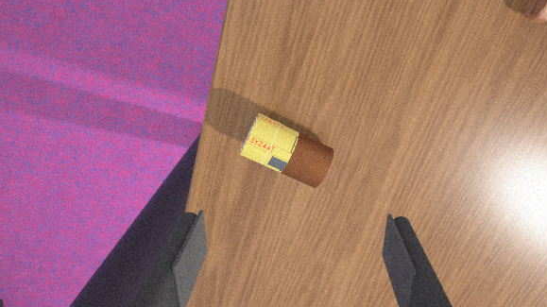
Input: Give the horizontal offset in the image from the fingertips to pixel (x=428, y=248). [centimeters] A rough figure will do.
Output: right by 12
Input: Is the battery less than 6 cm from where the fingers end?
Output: Nope
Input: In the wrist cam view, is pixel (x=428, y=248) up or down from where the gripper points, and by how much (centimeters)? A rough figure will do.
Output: down by 11
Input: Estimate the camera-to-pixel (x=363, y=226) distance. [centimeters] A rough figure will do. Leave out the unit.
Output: 31
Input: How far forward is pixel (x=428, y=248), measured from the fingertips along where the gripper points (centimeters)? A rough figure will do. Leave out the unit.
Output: 13
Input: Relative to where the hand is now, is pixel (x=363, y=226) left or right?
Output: right
